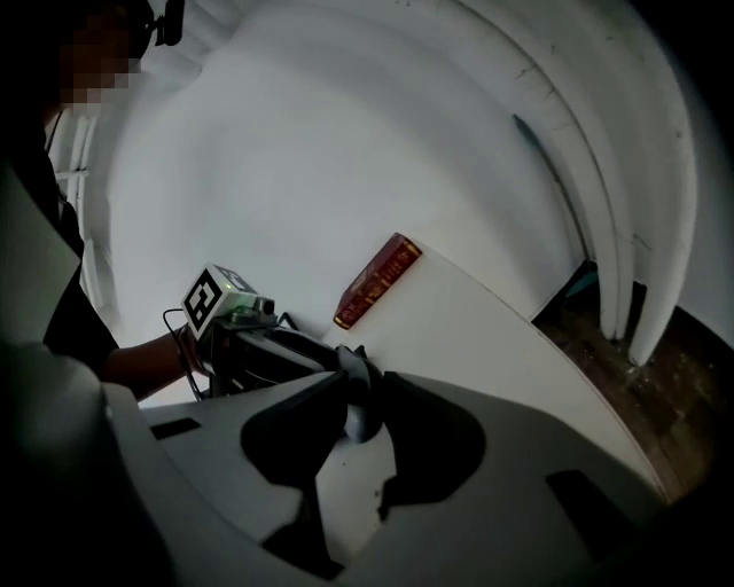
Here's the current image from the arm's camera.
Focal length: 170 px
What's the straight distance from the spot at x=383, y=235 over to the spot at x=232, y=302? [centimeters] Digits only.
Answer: 46.3
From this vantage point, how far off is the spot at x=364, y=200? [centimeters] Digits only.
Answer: 49.4
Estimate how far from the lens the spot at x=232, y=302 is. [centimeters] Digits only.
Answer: 15.2
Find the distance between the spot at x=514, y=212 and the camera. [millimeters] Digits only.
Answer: 463
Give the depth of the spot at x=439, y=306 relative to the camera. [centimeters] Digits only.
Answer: 20.6
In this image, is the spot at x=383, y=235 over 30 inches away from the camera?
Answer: no
